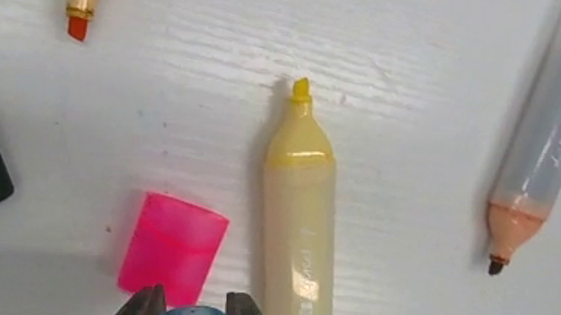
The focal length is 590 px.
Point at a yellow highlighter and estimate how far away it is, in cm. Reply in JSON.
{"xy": [299, 162], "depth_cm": 17.8}
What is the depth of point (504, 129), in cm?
21.3
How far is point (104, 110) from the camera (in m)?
0.17
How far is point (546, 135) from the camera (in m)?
0.21
